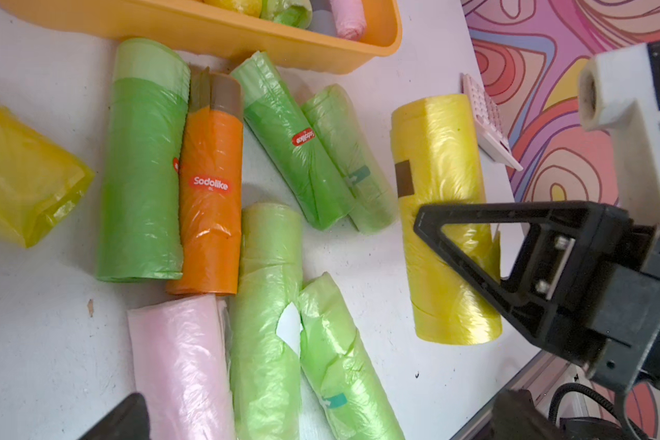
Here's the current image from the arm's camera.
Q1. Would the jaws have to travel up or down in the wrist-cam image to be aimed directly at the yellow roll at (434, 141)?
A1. The answer is up.

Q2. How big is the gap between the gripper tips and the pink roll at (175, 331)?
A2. 12.7 cm from the fingertips.

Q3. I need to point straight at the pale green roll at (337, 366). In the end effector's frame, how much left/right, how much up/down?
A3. Go 1.6 cm to the right and 12.3 cm down.

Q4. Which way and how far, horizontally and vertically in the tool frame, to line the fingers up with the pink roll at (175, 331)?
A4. To line the gripper up with the pink roll at (175, 331) in its own frame, it should move 7.9 cm to the left and 5.3 cm down.

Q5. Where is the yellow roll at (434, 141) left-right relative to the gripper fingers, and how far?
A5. 6.5 cm to the right, more or less.

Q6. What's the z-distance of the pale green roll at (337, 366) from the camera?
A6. 26.0 cm.

